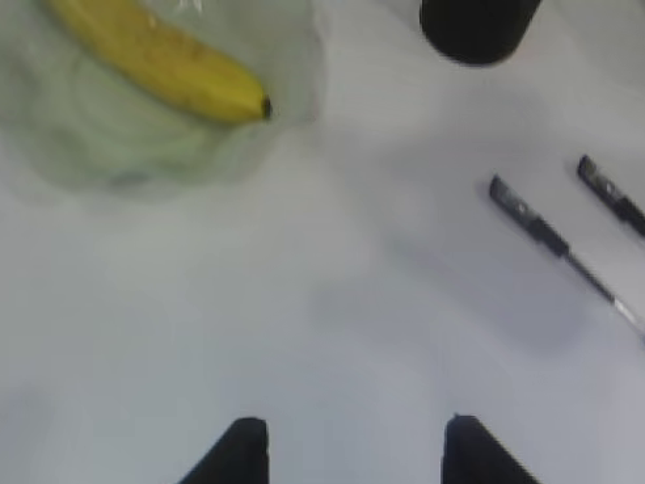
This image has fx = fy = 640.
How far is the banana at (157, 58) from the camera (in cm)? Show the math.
Actual span ≈ 4.1 cm
Edges: (141, 86), (176, 29)
Span in the image = √((176 - 141)² + (86 - 29)²) = 67 px
Depth = focal length × actual span / span in the image = 640 × 4.1 / 67 = 39.2 cm
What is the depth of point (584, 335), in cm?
41.0
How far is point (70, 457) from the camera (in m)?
0.342
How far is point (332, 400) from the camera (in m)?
0.373
